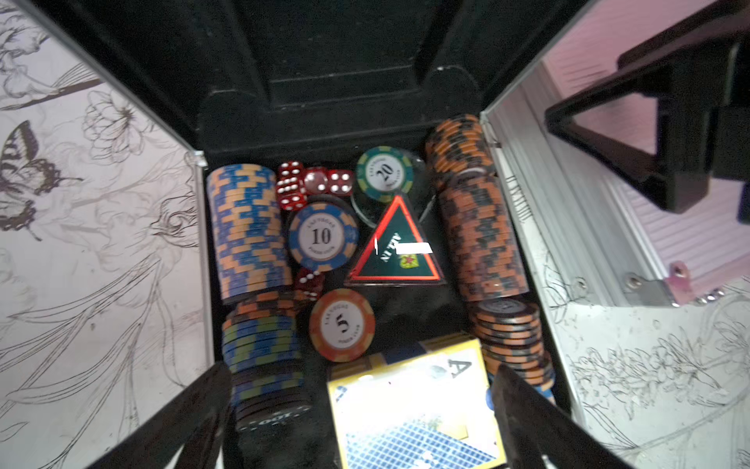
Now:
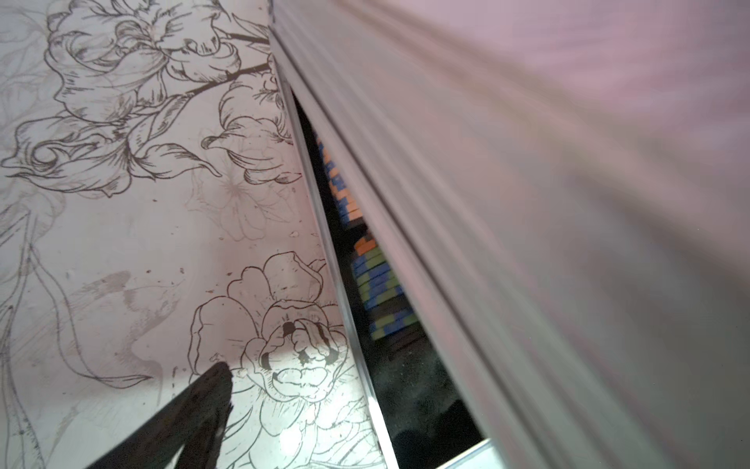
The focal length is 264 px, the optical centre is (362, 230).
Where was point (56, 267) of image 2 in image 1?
[168, 299]
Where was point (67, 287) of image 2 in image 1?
[173, 314]
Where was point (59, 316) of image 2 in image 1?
[165, 335]
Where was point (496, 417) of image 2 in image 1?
moved
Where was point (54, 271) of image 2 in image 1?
[167, 302]
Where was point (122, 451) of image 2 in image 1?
on the gripper
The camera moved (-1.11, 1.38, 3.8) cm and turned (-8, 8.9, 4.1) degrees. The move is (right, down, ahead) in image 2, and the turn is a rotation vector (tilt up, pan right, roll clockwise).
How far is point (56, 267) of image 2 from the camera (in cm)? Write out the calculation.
Match in image 1: (168, 299)
Lens distortion: small
With the camera's turn undone = (168, 299) rotated by (8, -8.9, -4.1) degrees = (109, 284)
Parallax in x = 109 - 56 = 53 px
Pixels from centre = 109 - 362 = -253 px
Depth = (focal length * move right - pixels from centre * move ahead) / parallax = (264 * (-1.11) - (-253) * 3.8) / 53 = (-293.04 - (-961.4)) / 53 = 668.36 / 53 = 12.6 cm
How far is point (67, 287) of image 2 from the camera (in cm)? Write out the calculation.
Match in image 1: (173, 314)
Lens distortion: small
With the camera's turn undone = (173, 314) rotated by (8, -8.9, -4.1) degrees = (119, 299)
Parallax in x = 119 - 67 = 52 px
Pixels from centre = 119 - 362 = -243 px
Depth = (focal length * move right - pixels from centre * move ahead) / parallax = (264 * (-1.11) - (-243) * 3.8) / 52 = (-293.04 - (-923.4)) / 52 = 630.36 / 52 = 12.1 cm
